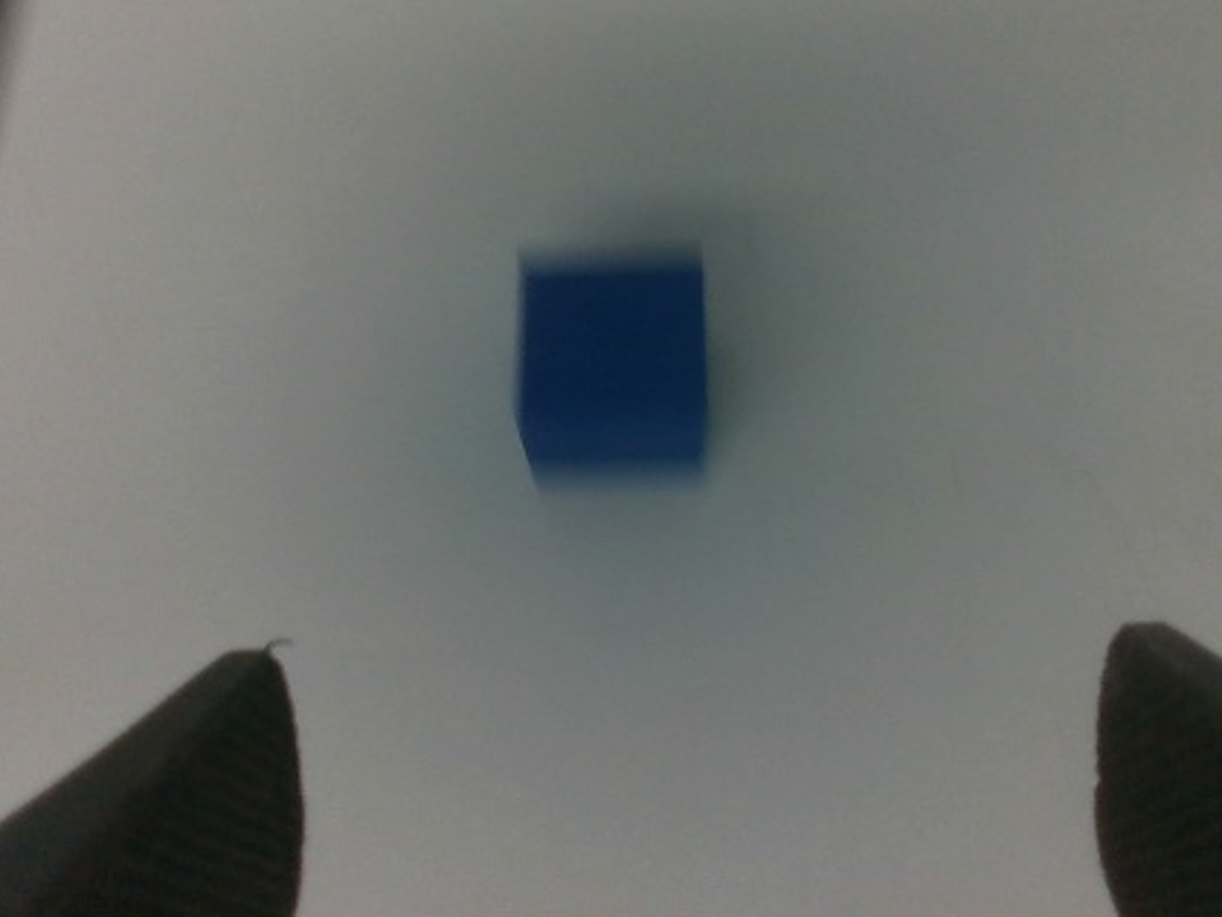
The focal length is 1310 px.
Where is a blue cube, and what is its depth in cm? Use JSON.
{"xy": [613, 317], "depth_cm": 33.1}
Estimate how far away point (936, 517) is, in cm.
36.9
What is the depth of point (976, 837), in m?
0.34
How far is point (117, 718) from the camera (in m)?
0.35
